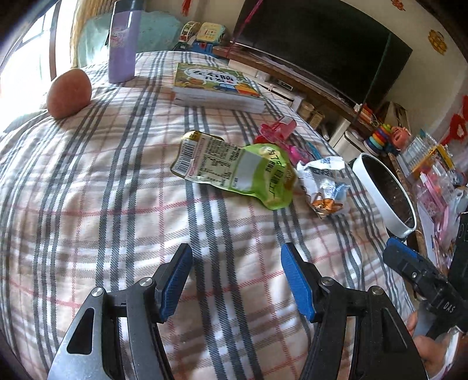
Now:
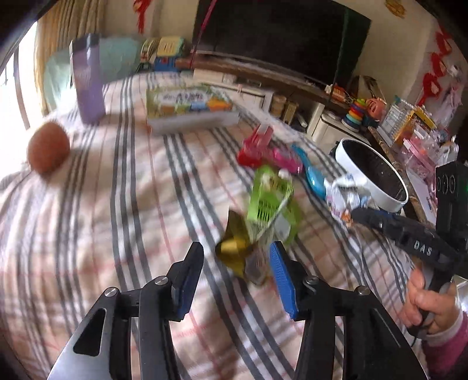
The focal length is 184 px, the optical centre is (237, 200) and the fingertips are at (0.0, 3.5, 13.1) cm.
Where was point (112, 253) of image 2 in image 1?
[101, 201]
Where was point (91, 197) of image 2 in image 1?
[98, 145]
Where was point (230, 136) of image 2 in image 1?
[252, 120]
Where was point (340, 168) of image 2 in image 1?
[356, 179]
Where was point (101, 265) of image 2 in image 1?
[87, 211]
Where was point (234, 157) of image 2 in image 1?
[251, 140]
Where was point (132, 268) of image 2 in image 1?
[116, 220]
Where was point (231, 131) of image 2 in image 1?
[254, 117]
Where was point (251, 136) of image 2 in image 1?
[272, 124]
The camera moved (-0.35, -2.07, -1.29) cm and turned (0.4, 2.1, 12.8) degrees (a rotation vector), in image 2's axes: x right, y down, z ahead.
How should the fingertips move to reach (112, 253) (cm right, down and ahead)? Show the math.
In image 1: (101, 201)
Lens distortion: too large to triangulate
Depth by eye ≈ 13.9 cm
Right of the camera ≈ -11.8 cm
Down from the camera ≈ 5.0 cm
From the fingertips = (right, down, depth) - fingertips = (-11.8, 5.0, 13.9) - (0.0, 3.5, 13.1) = (-11.8, 1.5, 0.8) cm
Between the fingers? no
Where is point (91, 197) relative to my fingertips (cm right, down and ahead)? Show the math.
In image 1: (98, 145)
Lens distortion: too large to triangulate
Depth by eye ≈ 16.9 cm
Right of the camera ≈ -17.5 cm
Down from the camera ≈ -0.4 cm
From the fingertips = (right, down, depth) - fingertips = (-17.5, -0.4, 16.9) - (0.0, 3.5, 13.1) = (-17.5, -3.9, 3.8) cm
Between the fingers? no
